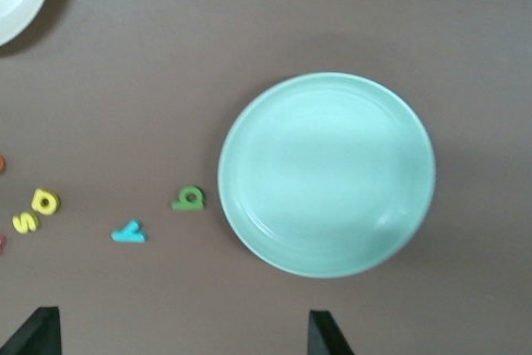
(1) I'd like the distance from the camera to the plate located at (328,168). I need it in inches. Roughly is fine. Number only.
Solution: 16
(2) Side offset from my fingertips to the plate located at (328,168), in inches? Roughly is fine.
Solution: right 5
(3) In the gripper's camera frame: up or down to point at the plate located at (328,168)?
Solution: up
